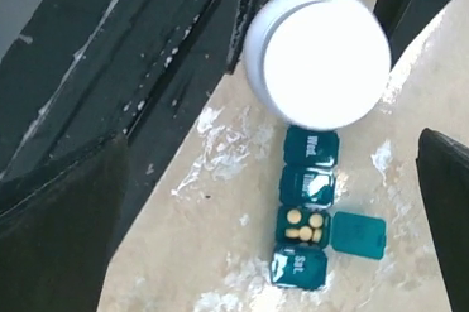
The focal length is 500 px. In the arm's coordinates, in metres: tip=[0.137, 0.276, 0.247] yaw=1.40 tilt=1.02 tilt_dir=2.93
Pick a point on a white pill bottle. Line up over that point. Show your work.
White pill bottle: pixel (315, 58)
Spot straight below the gripper: (255, 149)
Error right in the image ≈ 0.013 m
Error up in the image ≈ 0.025 m
Image right, in the arm's axes = (cos(yaw), sin(yaw)) = (cos(1.40), sin(1.40)) = (0.170, 0.985)
Image up, in the arm's axes = (-sin(yaw), cos(yaw)) = (-0.985, 0.170)
Move = error right × image right + error up × image up = 0.013 × (0.170, 0.985) + 0.025 × (-0.985, 0.170) = (-0.022, 0.017) m
Goal = tip + move = (0.137, 0.276) + (-0.022, 0.017) = (0.115, 0.293) m
Length of the move = √((-0.022)² + 0.017²) = 0.028 m
Lined up to begin with (within 0.02 m)? 0.028 ≥ 0.02, so no
